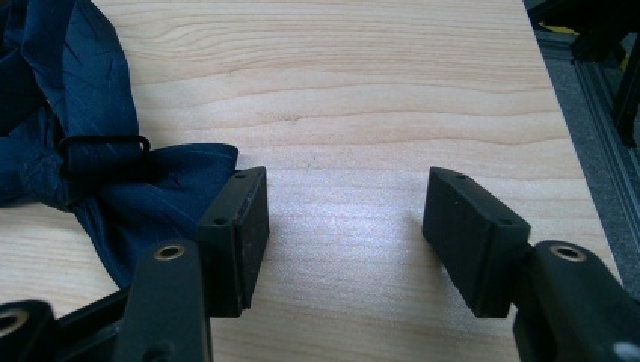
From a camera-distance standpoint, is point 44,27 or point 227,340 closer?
point 227,340

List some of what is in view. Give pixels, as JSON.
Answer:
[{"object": "bow tie", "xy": [91, 174]}]

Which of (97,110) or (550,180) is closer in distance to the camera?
(97,110)

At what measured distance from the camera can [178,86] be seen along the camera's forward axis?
0.463ft

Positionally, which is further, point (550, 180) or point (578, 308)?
point (550, 180)

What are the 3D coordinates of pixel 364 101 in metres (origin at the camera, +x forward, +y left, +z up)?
(0.137, -0.019, 0.034)

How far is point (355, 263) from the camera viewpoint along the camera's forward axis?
0.341ft

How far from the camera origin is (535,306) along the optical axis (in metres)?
0.061

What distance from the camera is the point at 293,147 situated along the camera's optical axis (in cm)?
12.6

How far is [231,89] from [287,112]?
0.028 meters

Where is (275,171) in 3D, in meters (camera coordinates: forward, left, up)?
(0.120, 0.016, 0.004)

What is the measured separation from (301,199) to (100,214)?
0.201 feet

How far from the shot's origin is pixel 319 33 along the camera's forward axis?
159 mm

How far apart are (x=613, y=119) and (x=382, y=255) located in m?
1.316

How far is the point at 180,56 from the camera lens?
5.93 inches

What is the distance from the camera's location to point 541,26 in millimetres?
1139

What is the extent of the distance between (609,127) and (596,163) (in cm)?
16.2

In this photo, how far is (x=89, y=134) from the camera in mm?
90
